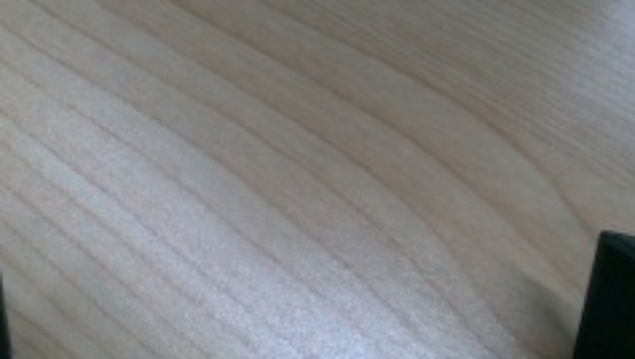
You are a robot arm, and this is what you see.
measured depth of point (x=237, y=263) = 110mm
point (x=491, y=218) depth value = 120mm
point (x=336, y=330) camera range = 106mm
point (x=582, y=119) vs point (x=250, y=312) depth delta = 26mm
